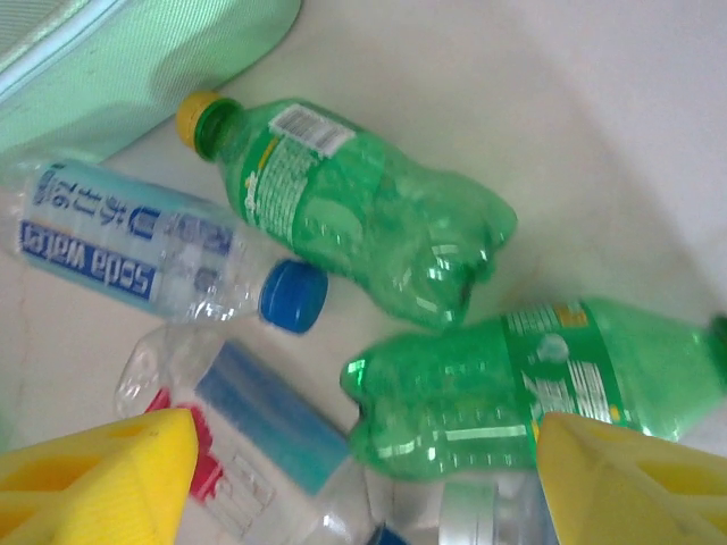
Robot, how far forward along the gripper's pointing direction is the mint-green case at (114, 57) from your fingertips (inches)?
about 5.1 inches

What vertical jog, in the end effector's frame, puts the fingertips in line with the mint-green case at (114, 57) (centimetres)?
7.0 centimetres up

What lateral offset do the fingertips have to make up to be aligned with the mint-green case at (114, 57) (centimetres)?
10.3 centimetres left

